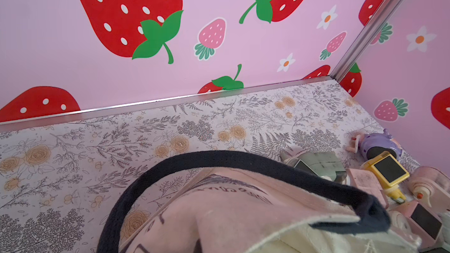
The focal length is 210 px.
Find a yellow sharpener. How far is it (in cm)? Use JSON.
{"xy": [389, 171], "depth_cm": 42.7}
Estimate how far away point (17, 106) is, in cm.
41.1
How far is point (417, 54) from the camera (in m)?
0.579
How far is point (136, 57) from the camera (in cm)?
43.8
